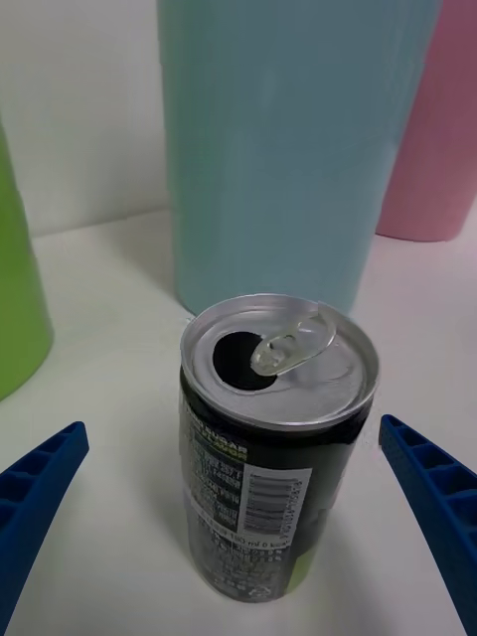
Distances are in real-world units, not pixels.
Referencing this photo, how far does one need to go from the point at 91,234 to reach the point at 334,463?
0.37m

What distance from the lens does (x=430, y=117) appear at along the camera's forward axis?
35.2cm

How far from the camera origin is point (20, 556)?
0.312 ft

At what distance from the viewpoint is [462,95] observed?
33.8cm

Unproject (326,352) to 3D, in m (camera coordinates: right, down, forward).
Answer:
(0.024, 0.009, 0.106)

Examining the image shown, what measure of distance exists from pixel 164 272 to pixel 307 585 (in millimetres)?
255

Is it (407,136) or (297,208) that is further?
(407,136)

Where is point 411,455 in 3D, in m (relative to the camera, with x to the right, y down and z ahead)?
(0.054, 0.042, 0.120)

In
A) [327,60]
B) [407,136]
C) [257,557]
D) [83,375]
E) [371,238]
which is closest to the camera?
[257,557]

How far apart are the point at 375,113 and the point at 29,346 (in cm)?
22.6

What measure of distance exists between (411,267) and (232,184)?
0.763ft

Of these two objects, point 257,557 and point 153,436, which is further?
point 153,436

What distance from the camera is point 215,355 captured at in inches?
4.12

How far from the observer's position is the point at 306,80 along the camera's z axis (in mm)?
178

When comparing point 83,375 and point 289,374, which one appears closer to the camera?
point 289,374

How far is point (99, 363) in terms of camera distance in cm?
24.5

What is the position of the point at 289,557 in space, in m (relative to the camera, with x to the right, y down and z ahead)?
(0.017, 0.075, 0.122)

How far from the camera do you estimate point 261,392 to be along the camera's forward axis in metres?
0.10

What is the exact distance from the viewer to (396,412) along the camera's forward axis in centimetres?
22.0

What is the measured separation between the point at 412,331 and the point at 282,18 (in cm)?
21.4

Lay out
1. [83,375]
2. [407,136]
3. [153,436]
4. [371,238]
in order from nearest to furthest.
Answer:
[153,436] → [83,375] → [371,238] → [407,136]

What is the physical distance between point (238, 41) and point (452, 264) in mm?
304

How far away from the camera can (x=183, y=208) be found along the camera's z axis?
0.25 m
